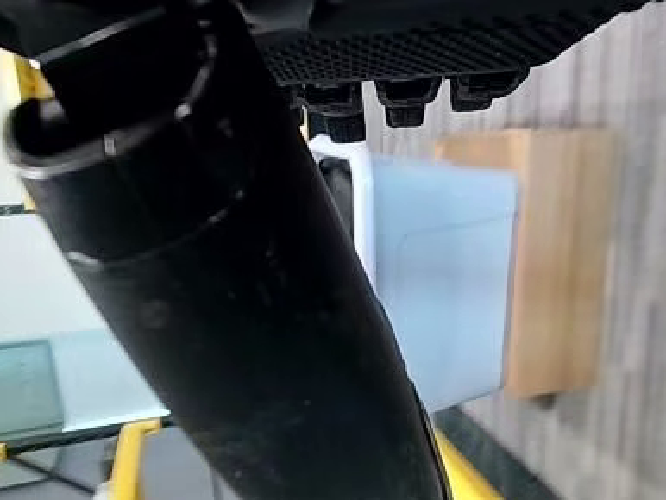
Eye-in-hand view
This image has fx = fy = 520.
The surface at <511, 202> or the surface at <201, 362>: which one is nearer the camera? Answer: Between the surface at <201, 362> and the surface at <511, 202>, the nearer to the camera turns out to be the surface at <201, 362>.
Judging by depth only, is the surface at <477, 330> nearer to the viewer than the surface at <230, 473>? Answer: Nope.
Find the real distance, not the image one, between the surface at <402, 176> and the surface at <201, 362>. Answer: A string stretched from the surface at <402, 176> to the surface at <201, 362> would measure 756 millimeters.
